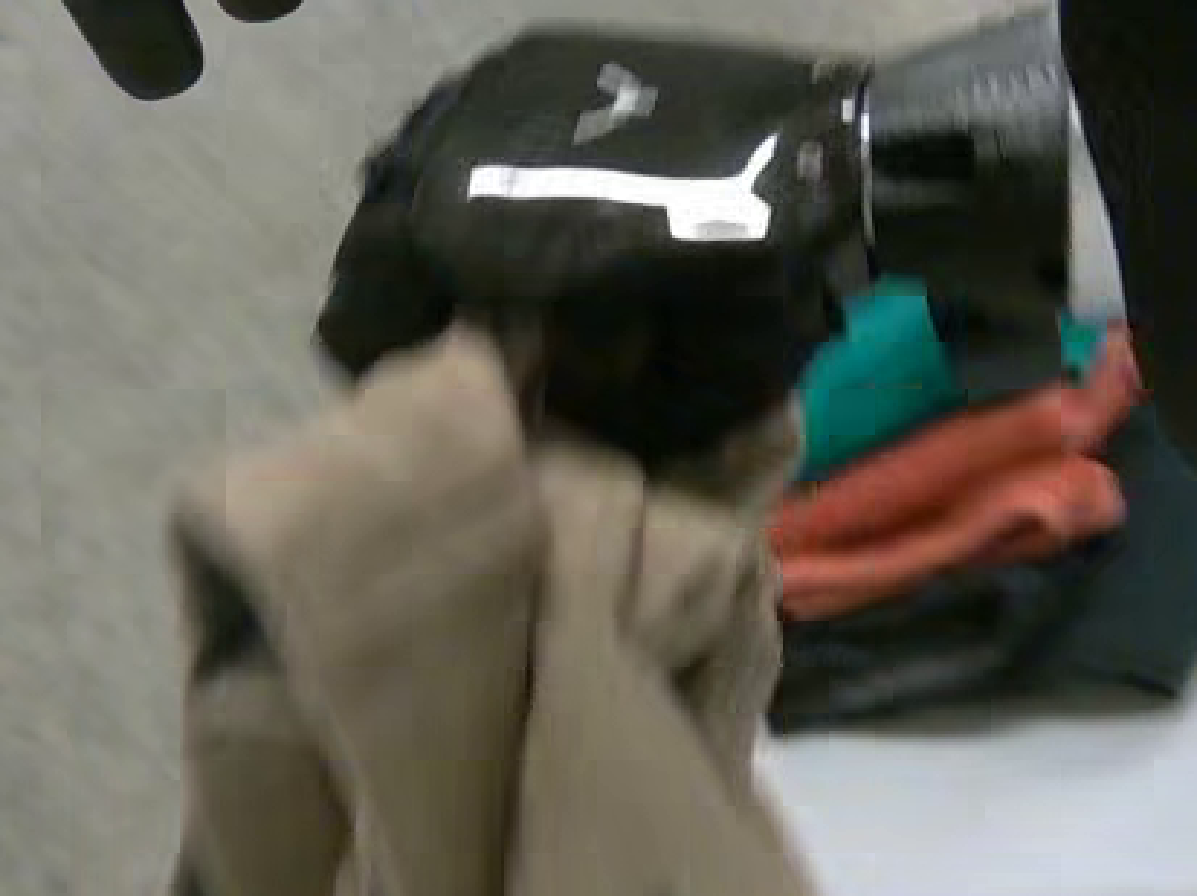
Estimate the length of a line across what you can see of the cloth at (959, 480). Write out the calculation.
Physical size ≈ 6.9 cm
Edges: (932, 427), (1002, 561)
Size in the image = √((1002 − 932)² + (561 − 427)²) = 151 px
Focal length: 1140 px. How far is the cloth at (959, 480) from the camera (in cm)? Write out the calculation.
Depth = focal length × physical size ÷ size in the image = 1140 × 6.9 ÷ 151 = 52.1 cm
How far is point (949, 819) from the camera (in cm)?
51.5
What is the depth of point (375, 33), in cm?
92.0
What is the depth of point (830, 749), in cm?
61.7
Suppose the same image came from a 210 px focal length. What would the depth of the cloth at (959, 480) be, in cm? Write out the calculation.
Depth = focal length × physical size ÷ size in the image = 210 × 6.9 ÷ 151 = 9.6 cm
